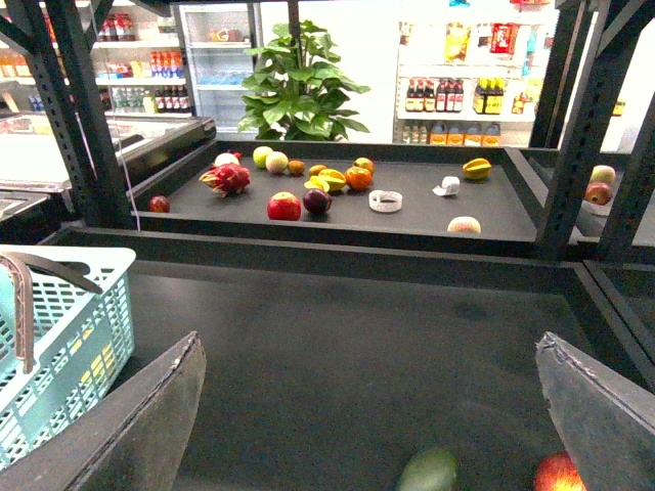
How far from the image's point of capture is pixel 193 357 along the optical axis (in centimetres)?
9.1

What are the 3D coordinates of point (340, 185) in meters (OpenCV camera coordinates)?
(0.037, -0.203, 1.285)

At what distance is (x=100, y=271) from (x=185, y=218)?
42.6 centimetres

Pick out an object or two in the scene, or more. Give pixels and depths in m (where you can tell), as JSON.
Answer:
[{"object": "red apple", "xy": [557, 477]}, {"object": "basket", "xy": [60, 338], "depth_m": 0.479}, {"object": "green fruit", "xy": [430, 471], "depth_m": 0.471}]

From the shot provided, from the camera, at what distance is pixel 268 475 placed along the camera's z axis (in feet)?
1.701

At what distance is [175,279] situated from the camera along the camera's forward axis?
2.954ft

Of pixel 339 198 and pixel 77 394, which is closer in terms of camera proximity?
pixel 77 394

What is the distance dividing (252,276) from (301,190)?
1.592 feet

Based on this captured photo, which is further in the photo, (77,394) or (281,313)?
(281,313)

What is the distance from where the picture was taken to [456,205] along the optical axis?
119.1 cm

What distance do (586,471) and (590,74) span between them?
0.773m

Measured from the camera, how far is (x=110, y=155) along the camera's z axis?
97.0 centimetres

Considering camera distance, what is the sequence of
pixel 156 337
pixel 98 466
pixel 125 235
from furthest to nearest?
pixel 125 235
pixel 156 337
pixel 98 466

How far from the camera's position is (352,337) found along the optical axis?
73.3 centimetres

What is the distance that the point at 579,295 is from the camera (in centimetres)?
75.0

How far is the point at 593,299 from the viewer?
708mm

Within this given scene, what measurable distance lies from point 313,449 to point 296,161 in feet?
3.615

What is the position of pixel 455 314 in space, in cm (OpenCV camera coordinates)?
(24.3, 12.3, 77.5)
